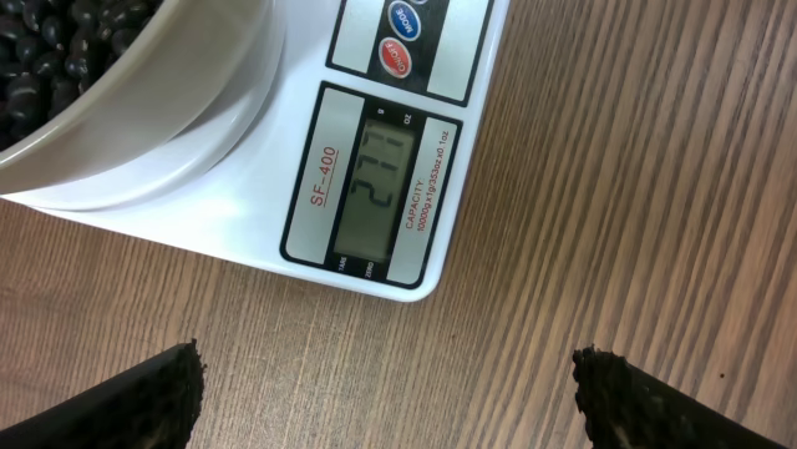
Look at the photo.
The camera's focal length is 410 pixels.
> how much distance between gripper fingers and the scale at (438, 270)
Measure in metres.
0.067m
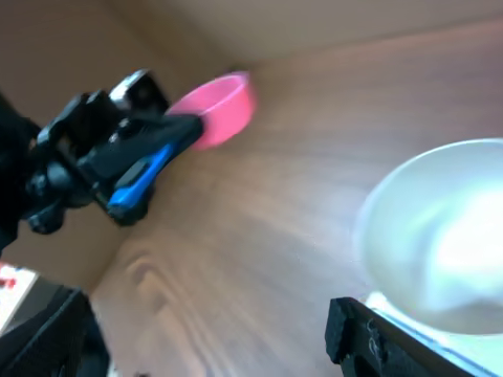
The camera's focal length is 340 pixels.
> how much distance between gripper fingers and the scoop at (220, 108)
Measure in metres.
0.158m
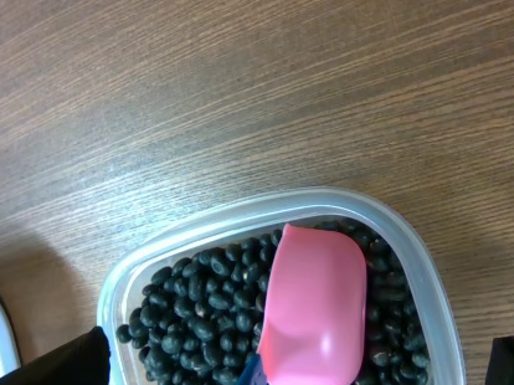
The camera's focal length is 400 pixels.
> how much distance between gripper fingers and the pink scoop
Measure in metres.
0.063m
